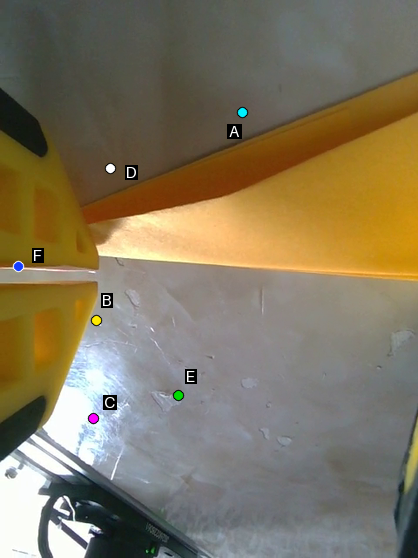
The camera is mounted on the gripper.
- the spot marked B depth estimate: 12 centimetres
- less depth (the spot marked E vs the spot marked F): the spot marked F
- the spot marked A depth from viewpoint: 7 centimetres
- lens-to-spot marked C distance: 18 centimetres
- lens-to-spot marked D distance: 8 centimetres
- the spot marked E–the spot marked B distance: 5 centimetres
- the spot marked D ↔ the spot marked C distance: 15 centimetres
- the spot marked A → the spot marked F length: 5 centimetres
